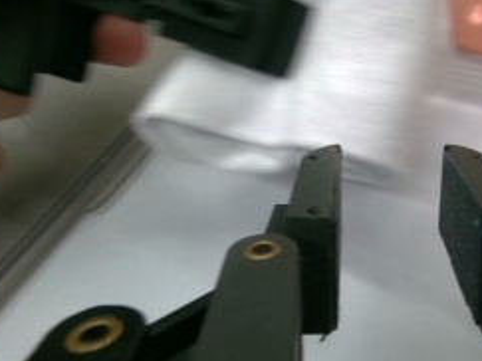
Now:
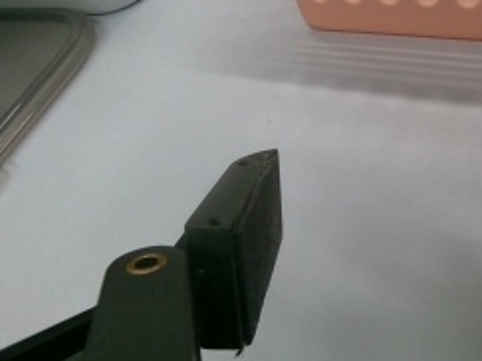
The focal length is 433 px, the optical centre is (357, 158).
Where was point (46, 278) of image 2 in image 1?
[205, 251]
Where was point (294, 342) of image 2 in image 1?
[468, 346]
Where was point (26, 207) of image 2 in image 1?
[179, 181]
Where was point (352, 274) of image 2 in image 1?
out of view
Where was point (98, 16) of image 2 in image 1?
hidden
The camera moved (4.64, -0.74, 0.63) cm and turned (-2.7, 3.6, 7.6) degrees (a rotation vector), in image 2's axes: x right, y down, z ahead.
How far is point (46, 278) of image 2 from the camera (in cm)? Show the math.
Same point in image 1: (205, 251)
Lens distortion: small
With the camera's turn undone = (205, 251) rotated by (2.7, -3.6, -7.6) degrees = (188, 253)
Shift in x = 188 − 46 = 142 px
Pixels from centre = 188 − 357 = -169 px
Depth = (focal length × move right − pixels from centre × move ahead) / shift = (433 × 4.64 − (-169) × 0.63) / 142 = (2009.12 − (-106.47)) / 142 = 2115.59 / 142 = 14.9 cm
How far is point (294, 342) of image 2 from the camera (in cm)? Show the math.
Same point in image 1: (468, 346)
Lens distortion: small
With the camera's turn undone = (468, 346) rotated by (2.7, -3.6, -7.6) degrees = (459, 306)
Shift in x = 459 − 294 = 165 px
Pixels from centre = 459 − 357 = 102 px
Depth = (focal length × move right − pixels from centre × move ahead) / shift = (433 × 4.64 − 102 × 0.63) / 165 = (2009.12 − 64.26) / 165 = 1944.86 / 165 = 11.8 cm
